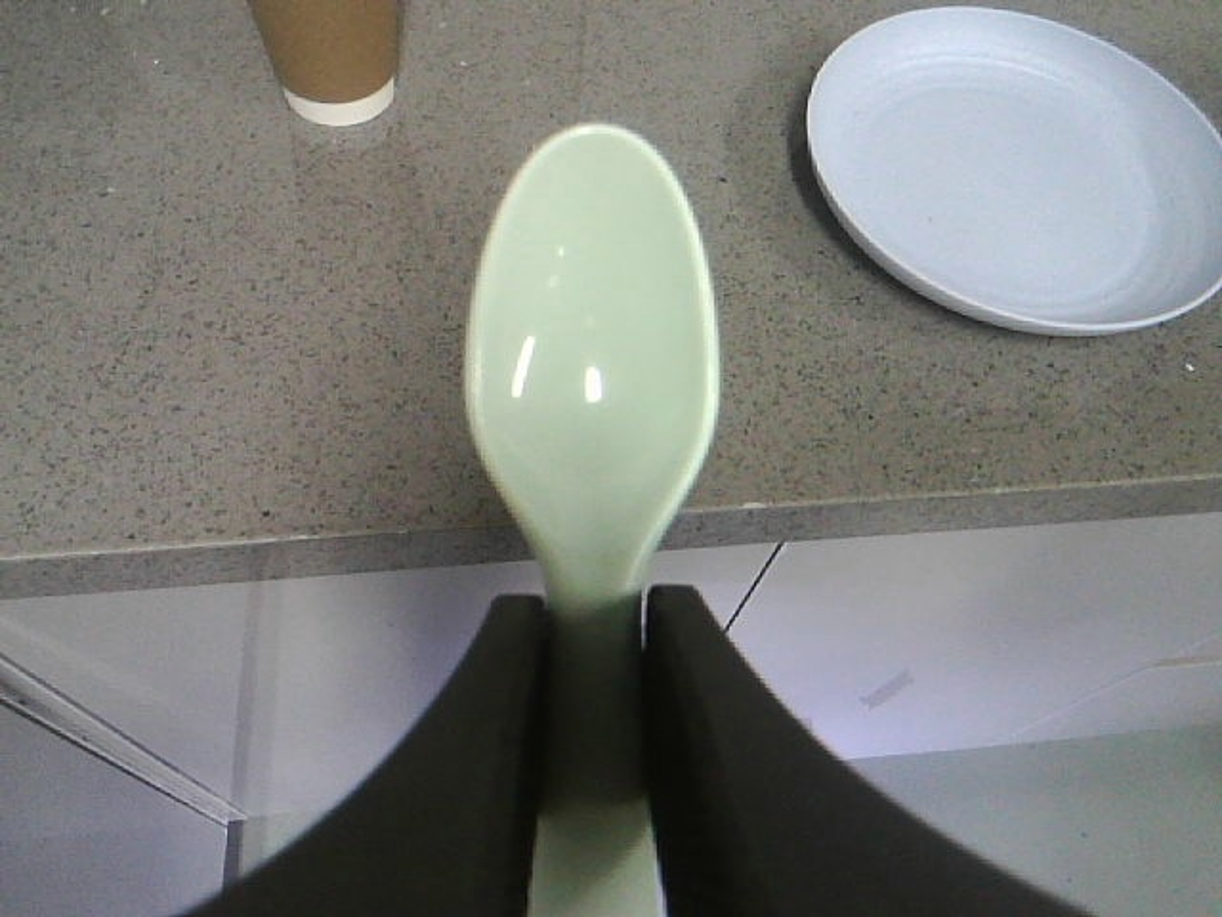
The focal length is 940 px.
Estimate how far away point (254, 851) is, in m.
1.051
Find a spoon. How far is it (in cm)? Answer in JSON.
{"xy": [592, 333], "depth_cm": 12.4}
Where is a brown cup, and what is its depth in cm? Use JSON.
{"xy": [333, 48], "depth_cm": 44.7}
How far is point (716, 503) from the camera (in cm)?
39.6
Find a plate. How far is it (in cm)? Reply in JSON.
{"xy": [1007, 161], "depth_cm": 50.3}
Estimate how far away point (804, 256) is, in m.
0.468
